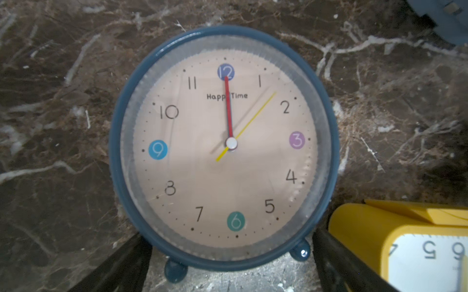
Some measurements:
Which way is the round blue clock near [225, 147] from the fingertips, left or right, and how far? Use centimeters. Answer in a sentence. The horizontal offset in the image from the tool tip to the round blue clock near [225, 147] is 0.4 cm to the left.
How far ahead of your fingertips is the round blue clock near [225, 147], counting only the way the gripper faces? Use centimeters. Answer in a sentence. To be level with the round blue clock near [225, 147], the gripper must still advance 2.2 cm.
